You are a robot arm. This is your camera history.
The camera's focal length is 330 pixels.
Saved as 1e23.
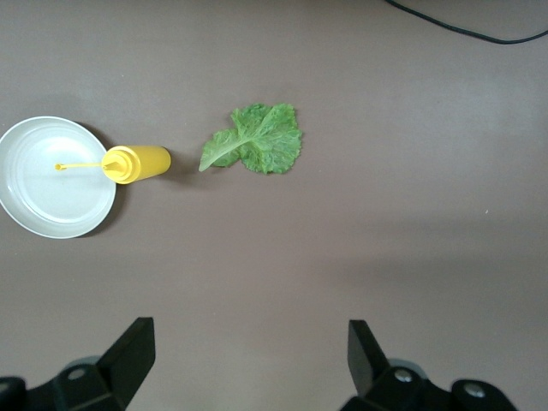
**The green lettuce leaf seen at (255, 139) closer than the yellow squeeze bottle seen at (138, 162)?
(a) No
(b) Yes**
a

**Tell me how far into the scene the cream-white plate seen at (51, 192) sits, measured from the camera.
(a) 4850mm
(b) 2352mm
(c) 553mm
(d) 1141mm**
c

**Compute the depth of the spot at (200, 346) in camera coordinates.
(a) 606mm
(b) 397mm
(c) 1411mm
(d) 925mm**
a

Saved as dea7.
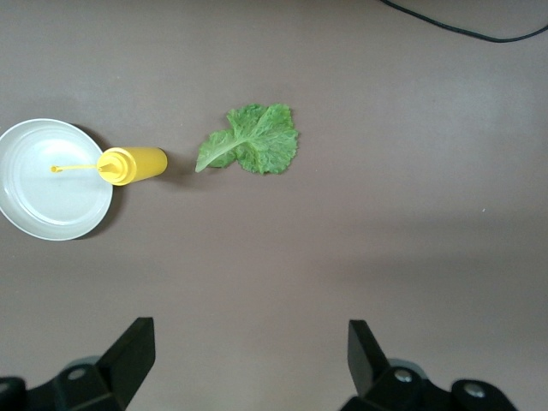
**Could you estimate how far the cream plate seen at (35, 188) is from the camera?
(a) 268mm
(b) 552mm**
b

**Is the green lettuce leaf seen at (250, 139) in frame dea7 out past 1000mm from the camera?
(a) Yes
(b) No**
b

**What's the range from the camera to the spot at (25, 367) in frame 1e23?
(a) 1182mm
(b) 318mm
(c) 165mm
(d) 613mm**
d

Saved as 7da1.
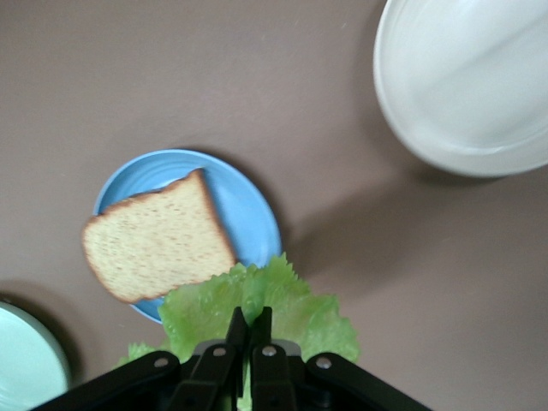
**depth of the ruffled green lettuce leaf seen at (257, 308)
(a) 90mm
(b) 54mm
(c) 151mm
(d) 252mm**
c

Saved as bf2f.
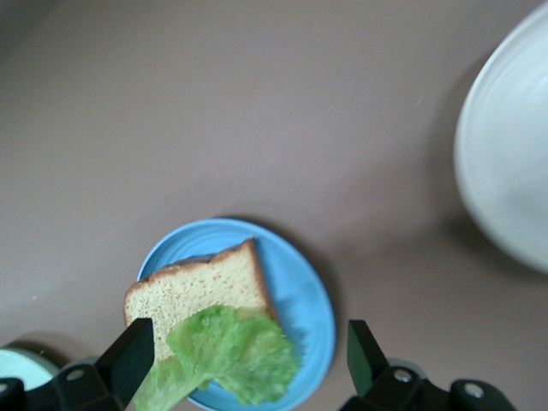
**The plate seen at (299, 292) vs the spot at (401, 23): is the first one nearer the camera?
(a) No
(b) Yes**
a

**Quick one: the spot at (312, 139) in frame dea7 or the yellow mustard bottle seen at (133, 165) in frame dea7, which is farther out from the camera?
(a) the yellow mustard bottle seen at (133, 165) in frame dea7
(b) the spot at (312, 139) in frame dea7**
b

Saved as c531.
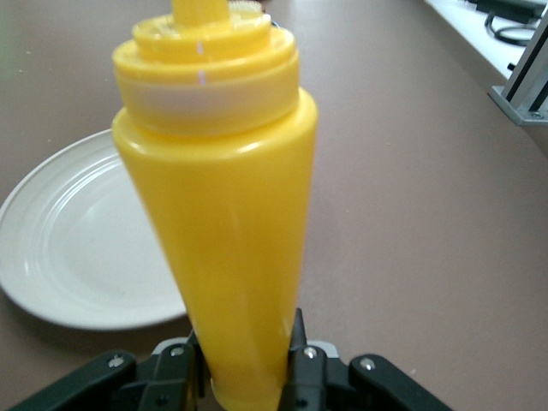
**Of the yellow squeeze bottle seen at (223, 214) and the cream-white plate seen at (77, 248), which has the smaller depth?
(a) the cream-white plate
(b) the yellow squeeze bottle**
b

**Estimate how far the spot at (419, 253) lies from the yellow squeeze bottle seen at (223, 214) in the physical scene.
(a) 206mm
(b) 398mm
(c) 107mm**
a

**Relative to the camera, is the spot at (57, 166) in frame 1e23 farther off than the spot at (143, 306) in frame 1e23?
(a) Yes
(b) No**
b

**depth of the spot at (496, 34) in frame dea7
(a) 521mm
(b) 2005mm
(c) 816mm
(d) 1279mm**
a

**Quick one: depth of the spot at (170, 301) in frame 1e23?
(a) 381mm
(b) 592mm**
b

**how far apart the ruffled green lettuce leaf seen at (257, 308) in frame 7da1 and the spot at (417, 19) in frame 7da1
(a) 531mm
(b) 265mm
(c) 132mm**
b

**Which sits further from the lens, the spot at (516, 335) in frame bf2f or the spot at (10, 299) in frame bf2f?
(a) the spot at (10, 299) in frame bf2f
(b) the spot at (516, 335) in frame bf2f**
a

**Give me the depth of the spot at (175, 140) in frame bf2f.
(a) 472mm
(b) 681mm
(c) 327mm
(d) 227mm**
c

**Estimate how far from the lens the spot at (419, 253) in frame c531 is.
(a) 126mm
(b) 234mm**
b

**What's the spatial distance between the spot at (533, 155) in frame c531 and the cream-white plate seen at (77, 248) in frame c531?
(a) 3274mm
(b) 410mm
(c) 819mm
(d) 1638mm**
b

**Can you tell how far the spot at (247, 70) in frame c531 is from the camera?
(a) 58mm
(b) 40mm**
a

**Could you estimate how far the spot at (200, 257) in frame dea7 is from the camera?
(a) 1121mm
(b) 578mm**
b

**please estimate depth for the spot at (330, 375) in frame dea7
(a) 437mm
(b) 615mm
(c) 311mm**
b

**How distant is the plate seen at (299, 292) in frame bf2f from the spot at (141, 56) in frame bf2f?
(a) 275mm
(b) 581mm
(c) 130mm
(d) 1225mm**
a

